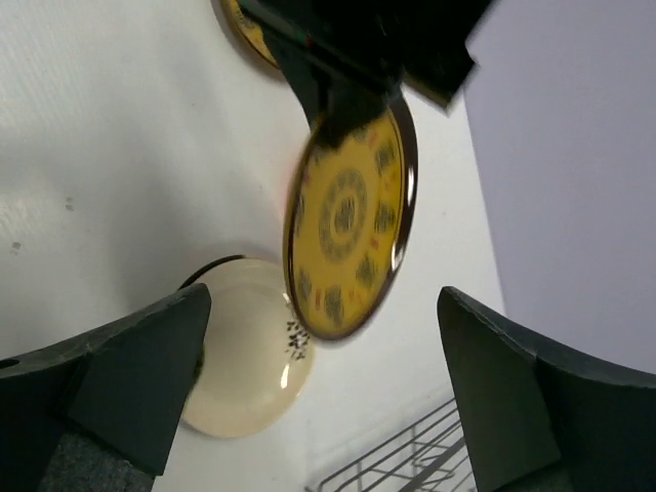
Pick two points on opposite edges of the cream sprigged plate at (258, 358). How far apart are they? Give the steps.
Actual size: about 16.1 cm
Opposite edges: (246, 435), (253, 259)
Apparent size = sqrt((253 - 246)^2 + (435 - 259)^2) = 176 px
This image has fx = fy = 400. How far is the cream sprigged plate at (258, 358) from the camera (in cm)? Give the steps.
Depth = focal length * actual size / apparent size = 400 * 16.1 / 176 = 36.6 cm
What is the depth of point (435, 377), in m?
0.598
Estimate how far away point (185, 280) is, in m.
0.329
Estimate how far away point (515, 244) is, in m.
0.742
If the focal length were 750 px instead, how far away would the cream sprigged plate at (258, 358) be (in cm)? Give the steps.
Depth = focal length * actual size / apparent size = 750 * 16.1 / 176 = 68.6 cm
